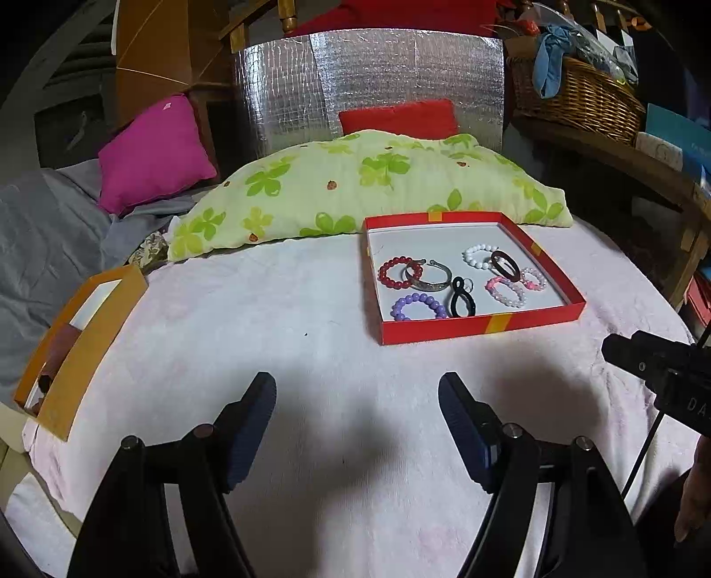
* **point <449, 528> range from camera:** 13.9 cm
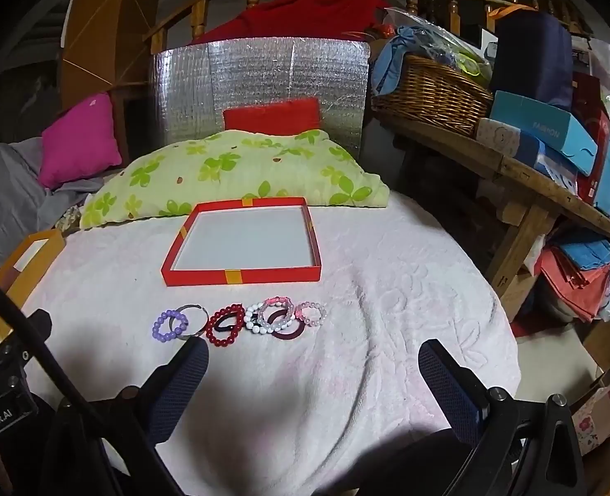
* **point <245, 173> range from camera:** 59.6 cm
